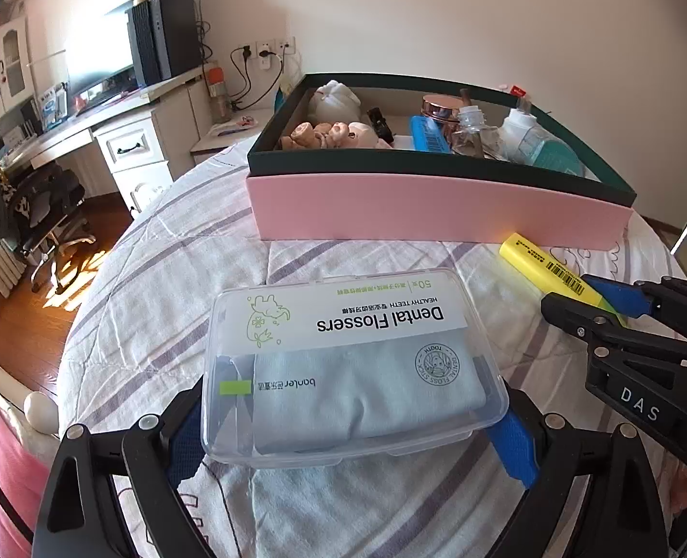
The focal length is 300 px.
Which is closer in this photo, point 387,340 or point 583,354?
point 387,340

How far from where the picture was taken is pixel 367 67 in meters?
1.01

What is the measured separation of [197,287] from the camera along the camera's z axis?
0.485 ft

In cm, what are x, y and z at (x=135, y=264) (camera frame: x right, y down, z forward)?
(-13.6, -0.9, 16.0)

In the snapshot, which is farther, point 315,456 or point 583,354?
point 583,354

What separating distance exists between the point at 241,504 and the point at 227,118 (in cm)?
132.4

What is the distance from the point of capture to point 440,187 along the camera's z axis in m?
0.15

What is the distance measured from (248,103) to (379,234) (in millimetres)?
1283

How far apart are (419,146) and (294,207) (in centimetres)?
9.8

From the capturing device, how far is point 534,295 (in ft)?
0.48

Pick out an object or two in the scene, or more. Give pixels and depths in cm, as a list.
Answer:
- highlighter [539, 263]: 14.7 cm

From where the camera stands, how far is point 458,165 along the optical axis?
13.8cm

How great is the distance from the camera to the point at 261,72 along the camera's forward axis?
1006 millimetres

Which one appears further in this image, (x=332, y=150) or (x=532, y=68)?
(x=532, y=68)

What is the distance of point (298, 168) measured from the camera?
0.14m

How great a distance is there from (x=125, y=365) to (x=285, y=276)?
3.91 inches

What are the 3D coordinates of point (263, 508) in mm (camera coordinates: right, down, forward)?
(-29, 83, 81)

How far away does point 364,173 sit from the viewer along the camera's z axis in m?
0.14
